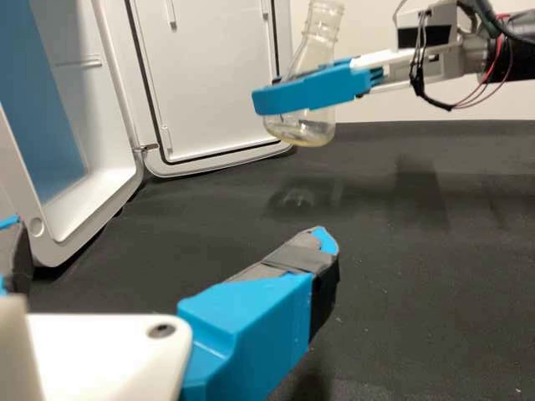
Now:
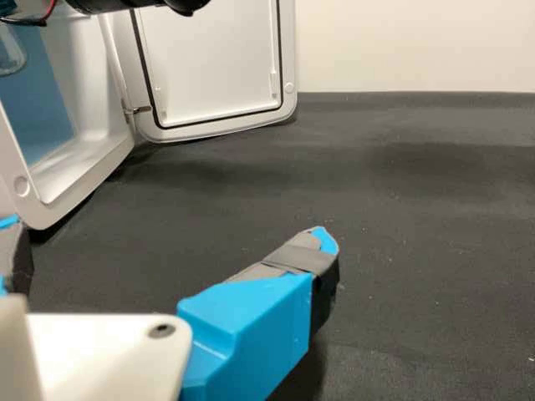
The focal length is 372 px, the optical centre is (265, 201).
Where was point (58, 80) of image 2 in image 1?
[71, 122]
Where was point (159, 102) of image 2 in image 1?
[165, 139]
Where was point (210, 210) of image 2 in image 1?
[213, 244]
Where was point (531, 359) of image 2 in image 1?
[518, 390]
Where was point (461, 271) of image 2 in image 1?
[453, 302]
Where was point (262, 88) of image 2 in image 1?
[262, 123]
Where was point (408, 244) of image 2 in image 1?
[402, 275]
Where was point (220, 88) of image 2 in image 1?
[223, 124]
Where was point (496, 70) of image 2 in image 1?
[490, 98]
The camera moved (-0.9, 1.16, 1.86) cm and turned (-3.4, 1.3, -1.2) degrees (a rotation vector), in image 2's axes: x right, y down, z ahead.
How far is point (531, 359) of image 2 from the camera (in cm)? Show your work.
Match in image 1: (518, 390)
Lens distortion: too large to triangulate
Depth: about 22.4 cm
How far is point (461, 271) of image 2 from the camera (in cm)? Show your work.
Match in image 1: (453, 302)
Lens distortion: small
With the camera's turn undone = (453, 302) rotated by (3.4, -1.3, 1.2) degrees = (438, 281)
Parallax in x = 438 - 461 = -23 px
Pixels from centre = 438 - 265 = 173 px
Depth = (focal length * move right - pixels from centre * move ahead) / parallax = (372 * (-0.9) - 173 * 1.86) / (-23) = (-334.8 - 321.78) / (-23) = -656.58 / (-23) = 28.5 cm
